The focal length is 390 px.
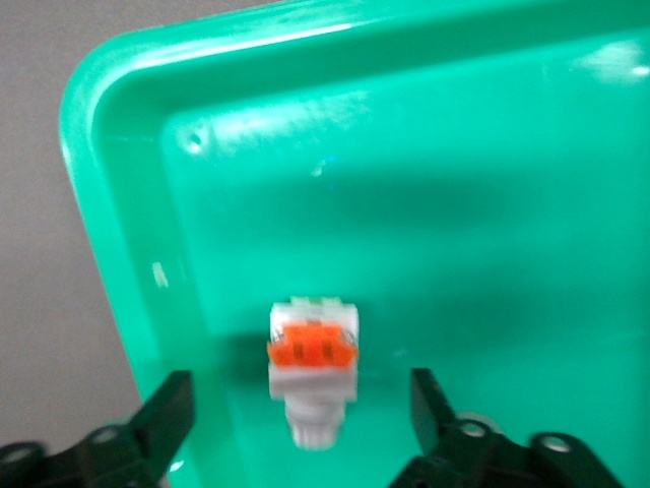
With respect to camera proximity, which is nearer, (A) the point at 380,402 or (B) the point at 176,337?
(B) the point at 176,337

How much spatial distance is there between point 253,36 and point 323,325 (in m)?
0.110

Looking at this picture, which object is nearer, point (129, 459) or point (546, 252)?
point (129, 459)

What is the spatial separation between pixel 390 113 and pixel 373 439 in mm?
161

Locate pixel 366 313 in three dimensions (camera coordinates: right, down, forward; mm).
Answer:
(18, 31, 187)

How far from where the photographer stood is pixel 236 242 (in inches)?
7.09

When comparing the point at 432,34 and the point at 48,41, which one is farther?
the point at 48,41

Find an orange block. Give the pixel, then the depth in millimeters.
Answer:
[314, 362], 160 millimeters

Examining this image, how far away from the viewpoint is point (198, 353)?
187mm

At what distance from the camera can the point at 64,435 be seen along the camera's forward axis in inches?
8.36

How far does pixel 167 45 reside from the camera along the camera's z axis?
0.433ft

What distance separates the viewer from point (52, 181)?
0.177m

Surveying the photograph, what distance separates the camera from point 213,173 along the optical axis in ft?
0.565

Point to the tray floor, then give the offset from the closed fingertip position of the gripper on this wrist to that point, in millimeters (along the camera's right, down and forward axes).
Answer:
(488, 254), offset (82, -59, 13)

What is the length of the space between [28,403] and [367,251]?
0.646ft

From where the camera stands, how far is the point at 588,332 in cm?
18.5

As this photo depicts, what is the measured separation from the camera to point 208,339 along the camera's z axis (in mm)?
192

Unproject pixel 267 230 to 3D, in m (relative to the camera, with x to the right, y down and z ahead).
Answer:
(-0.027, -0.008, 0.178)

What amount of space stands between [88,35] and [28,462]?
6.18 inches
